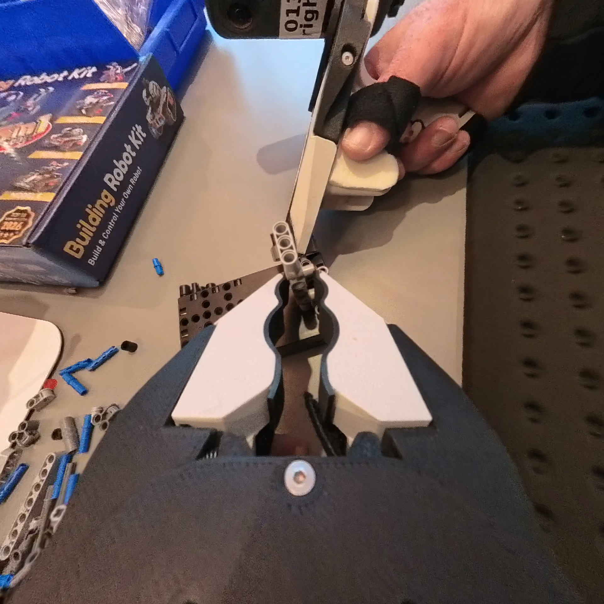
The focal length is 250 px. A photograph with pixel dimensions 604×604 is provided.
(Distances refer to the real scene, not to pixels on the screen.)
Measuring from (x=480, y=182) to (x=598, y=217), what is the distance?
0.069m

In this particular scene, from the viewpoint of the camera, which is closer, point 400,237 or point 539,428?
point 539,428

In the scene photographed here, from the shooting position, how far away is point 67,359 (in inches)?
7.89

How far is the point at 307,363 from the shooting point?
0.170 metres

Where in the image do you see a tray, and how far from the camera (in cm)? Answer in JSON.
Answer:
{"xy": [29, 353], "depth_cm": 20.4}

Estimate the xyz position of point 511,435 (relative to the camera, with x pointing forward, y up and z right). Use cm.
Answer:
(12.4, -6.5, 10.2)

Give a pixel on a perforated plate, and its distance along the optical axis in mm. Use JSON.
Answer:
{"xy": [204, 308], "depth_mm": 166}

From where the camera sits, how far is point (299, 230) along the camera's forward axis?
0.515 ft

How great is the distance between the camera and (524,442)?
0.397 feet

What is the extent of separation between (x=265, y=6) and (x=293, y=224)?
0.457ft

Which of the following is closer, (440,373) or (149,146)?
(440,373)

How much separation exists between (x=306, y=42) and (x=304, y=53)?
23 millimetres

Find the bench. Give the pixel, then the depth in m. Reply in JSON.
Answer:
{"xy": [228, 157], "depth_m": 0.260}

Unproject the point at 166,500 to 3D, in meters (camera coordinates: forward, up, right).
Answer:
(0.046, -0.036, -0.025)

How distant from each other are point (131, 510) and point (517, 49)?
25.2 cm

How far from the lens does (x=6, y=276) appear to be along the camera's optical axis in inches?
8.92

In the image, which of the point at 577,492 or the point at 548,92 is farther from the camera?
the point at 548,92

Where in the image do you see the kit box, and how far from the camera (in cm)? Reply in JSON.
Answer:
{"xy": [98, 163], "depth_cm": 20.6}

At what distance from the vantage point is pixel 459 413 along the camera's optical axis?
0.065 meters

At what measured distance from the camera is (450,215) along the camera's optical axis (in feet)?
0.637

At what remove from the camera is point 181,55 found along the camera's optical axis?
30.9 cm

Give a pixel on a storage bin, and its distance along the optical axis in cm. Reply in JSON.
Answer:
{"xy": [176, 36], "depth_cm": 29.6}
